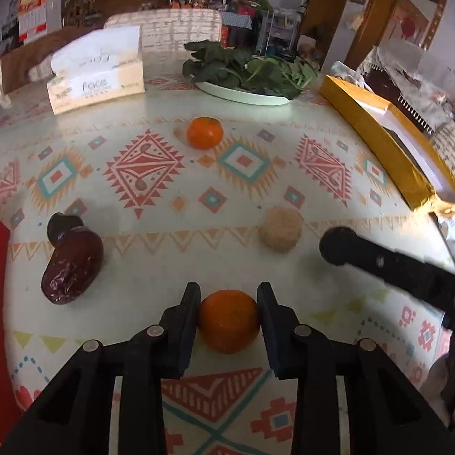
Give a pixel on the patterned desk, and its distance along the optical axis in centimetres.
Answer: (144, 248), 14 centimeters
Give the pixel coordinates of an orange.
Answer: (229, 321)
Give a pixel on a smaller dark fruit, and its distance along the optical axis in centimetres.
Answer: (60, 228), 11 centimeters
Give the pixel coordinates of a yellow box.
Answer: (390, 145)
